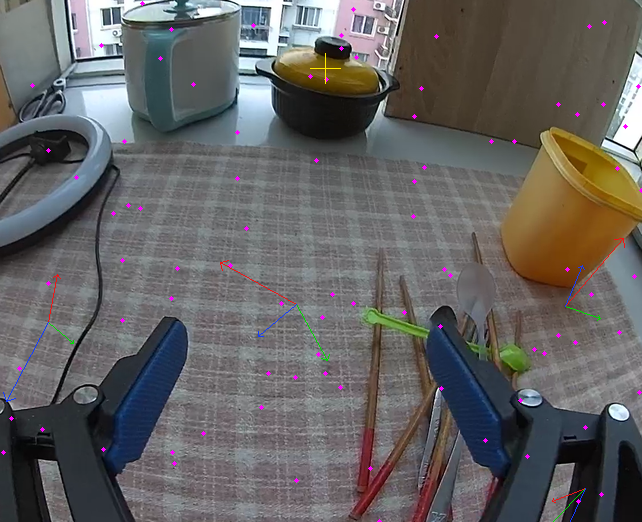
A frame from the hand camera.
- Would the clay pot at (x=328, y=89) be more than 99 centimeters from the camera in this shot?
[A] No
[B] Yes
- A
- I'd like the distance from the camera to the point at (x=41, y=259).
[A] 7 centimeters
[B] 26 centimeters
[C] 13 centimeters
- B
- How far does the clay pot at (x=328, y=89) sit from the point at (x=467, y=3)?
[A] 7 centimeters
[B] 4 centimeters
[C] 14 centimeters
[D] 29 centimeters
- D
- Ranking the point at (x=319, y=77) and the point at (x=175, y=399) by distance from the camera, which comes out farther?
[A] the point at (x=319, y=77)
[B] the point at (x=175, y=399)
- A
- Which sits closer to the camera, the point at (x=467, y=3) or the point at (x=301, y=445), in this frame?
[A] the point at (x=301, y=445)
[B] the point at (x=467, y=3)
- A
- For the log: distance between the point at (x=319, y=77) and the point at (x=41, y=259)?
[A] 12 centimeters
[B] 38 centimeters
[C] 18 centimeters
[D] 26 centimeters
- B
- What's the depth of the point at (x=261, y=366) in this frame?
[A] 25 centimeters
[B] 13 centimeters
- A
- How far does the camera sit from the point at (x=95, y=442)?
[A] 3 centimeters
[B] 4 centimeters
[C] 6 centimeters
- C
